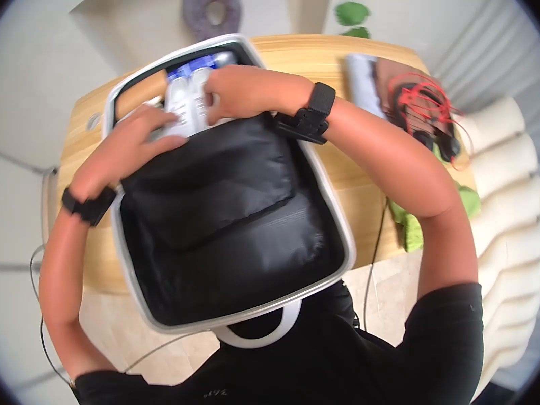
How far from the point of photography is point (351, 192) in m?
0.351

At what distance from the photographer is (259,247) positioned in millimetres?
337

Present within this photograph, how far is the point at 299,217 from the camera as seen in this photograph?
334mm

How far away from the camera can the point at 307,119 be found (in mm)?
194

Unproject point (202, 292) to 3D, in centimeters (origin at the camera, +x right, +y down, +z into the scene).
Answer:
(-11.7, 15.7, 32.5)

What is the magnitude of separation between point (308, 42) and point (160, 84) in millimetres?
388

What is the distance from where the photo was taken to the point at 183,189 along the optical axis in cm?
30.3

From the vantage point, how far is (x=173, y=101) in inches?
12.87

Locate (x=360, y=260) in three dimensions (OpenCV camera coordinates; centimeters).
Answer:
(15.9, 10.3, 33.3)

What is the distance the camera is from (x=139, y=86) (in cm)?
31.1

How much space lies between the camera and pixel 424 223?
0.212m

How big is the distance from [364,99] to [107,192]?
0.486 meters

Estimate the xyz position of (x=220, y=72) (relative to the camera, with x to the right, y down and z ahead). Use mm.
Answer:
(-59, -157, 210)

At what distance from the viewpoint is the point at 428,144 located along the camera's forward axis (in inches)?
11.11

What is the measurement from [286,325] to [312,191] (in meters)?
0.219

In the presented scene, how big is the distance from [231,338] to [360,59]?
0.612 m
